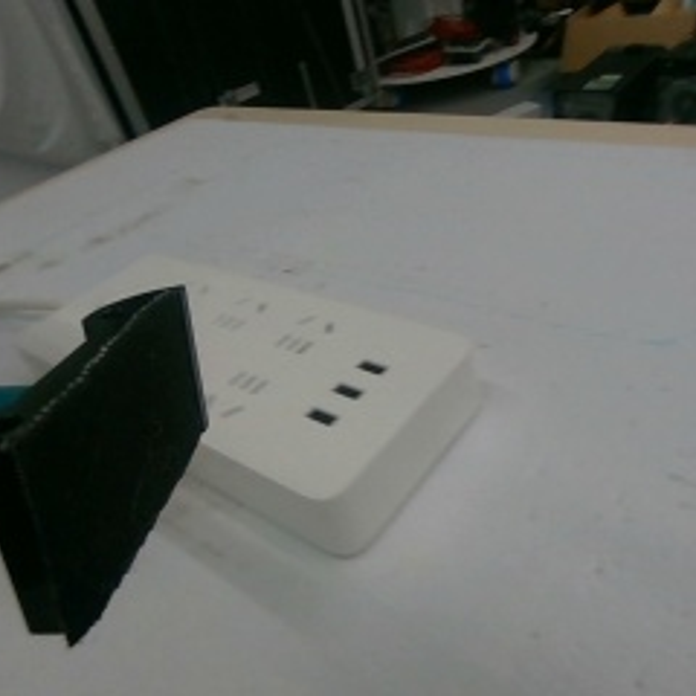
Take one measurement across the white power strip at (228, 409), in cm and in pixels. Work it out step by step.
Actual size ~ 8.9 cm
Edges: (191, 475), (294, 293)
Size in pixels = sqrt((294 - 191)**2 + (475 - 293)**2) = 209 px
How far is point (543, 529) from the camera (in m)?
0.201
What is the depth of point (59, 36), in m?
1.653
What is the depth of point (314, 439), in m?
0.208
